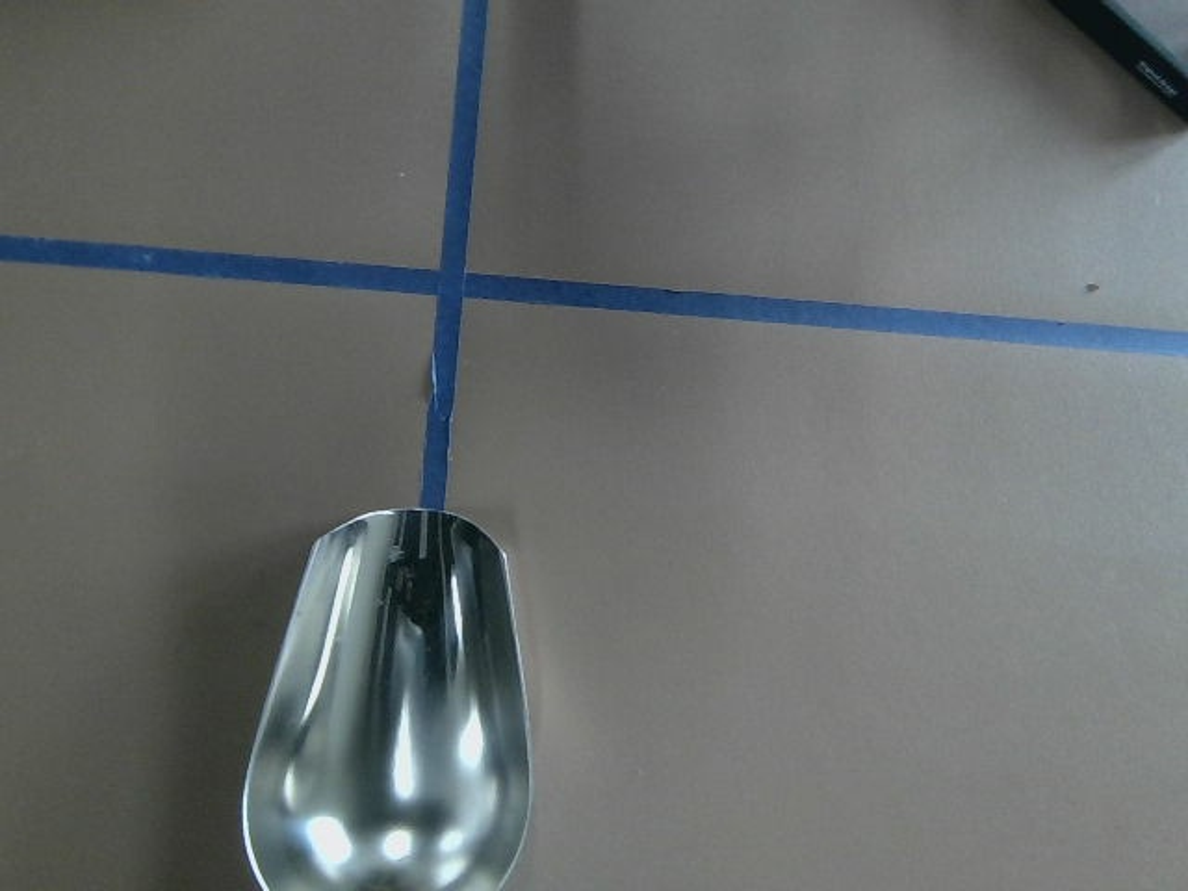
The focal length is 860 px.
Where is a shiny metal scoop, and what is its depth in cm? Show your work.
Position in the image: (390, 778)
Edges: (268, 699), (524, 699)
Apparent size = 524 - 268 = 256 px
Actual size ~ 9.1 cm
Distance from the camera = focal length * actual size / apparent size = 860 * 9.1 / 256 = 30.6 cm
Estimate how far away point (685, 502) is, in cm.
34.2
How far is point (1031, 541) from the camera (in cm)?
34.8
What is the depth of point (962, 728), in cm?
34.3
